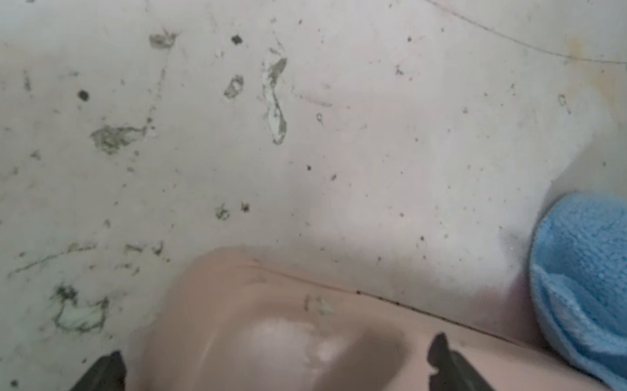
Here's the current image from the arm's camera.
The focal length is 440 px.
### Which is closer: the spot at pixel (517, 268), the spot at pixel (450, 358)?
The spot at pixel (450, 358)

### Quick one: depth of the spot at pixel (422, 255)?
Around 151 millimeters

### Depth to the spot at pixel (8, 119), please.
Around 88 millimeters

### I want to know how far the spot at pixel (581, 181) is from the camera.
Around 190 millimeters

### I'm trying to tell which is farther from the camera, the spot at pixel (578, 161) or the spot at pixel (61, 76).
The spot at pixel (578, 161)

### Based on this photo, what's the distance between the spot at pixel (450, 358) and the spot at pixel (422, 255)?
Around 59 millimeters

